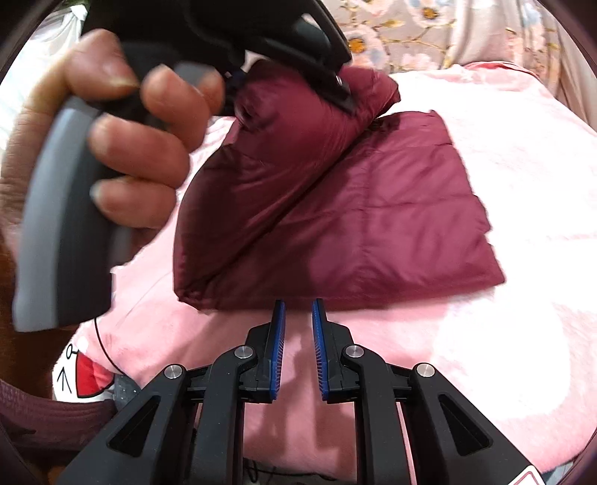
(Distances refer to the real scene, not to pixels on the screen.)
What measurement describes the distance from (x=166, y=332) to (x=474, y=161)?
0.38 metres

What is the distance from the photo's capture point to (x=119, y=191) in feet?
0.21

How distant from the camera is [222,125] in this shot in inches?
31.19

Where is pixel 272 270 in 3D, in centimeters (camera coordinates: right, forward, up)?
(-2.0, 16.7, -1.4)

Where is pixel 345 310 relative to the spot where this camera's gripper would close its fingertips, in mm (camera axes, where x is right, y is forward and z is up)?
(29, 19, -3)

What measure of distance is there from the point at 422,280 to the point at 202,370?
123 mm

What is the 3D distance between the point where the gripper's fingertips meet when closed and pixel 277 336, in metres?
0.04

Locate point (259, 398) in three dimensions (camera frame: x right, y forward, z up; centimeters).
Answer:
(-1.3, 6.2, -4.7)

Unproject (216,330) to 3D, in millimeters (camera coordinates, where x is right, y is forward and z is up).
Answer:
(-72, 183, -69)

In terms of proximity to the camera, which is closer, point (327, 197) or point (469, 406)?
point (469, 406)

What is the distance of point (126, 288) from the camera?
0.32 metres

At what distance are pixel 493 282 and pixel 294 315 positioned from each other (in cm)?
14.0

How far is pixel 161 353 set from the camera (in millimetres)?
194

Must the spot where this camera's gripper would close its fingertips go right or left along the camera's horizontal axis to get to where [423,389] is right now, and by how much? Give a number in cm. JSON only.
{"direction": "right", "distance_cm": 3.7}

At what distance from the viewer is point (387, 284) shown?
0.13 m

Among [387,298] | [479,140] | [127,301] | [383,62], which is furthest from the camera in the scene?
[383,62]

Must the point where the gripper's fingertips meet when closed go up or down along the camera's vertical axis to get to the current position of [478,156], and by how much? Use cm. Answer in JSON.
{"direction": "up", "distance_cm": 14.5}

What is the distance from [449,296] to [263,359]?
0.388 feet

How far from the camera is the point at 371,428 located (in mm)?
43

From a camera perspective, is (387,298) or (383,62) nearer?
(387,298)

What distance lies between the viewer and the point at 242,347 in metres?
0.08

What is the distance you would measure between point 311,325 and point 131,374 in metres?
0.23

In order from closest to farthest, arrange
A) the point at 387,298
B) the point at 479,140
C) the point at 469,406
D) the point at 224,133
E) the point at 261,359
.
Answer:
the point at 469,406 → the point at 261,359 → the point at 387,298 → the point at 479,140 → the point at 224,133

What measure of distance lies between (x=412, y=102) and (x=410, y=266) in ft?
1.42

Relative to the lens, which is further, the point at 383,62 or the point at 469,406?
the point at 383,62

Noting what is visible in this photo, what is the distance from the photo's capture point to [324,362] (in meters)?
0.07

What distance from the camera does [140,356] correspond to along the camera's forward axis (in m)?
0.20
